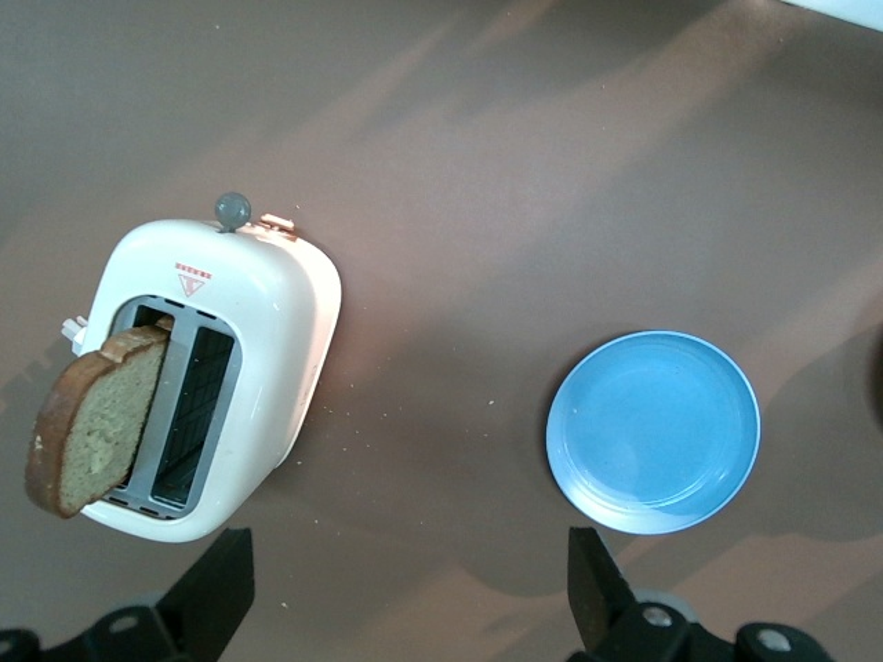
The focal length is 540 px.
> Specify the displacement of the fingertips to the bread located at (x=93, y=414), resolved along the gripper's left-right, up-down and forward-back axes. (Unit: m) Answer in a sentence.
In the tool frame, the bread located at (x=93, y=414) is offset from the fingertips by 0.190 meters to the left, 0.006 meters up and 0.137 meters forward.
> How far must the jaws travel forward to reach the level of the toaster located at (x=250, y=293) in m? Answer in a sentence.
Depth-wise, along the approach, the toaster located at (x=250, y=293) lies in front of the fingers by 0.185 meters.
> Across and up/down, how far is the toaster located at (x=250, y=293) from where the TCP is pointing in m? Answer in a sentence.
Depth aside, aligning with the toaster located at (x=250, y=293) needs a move of 0.116 meters to the left and 0.074 meters up.
> do i go right to grab the blue plate located at (x=654, y=426)? Return a boolean.
true
> Distance from the jaw tips to the blue plate located at (x=654, y=426) along the approach axis in m? Answer in a sentence.
Moving straight along its axis, the tool tip reaches the level of the blue plate located at (x=654, y=426) after 0.352 meters.
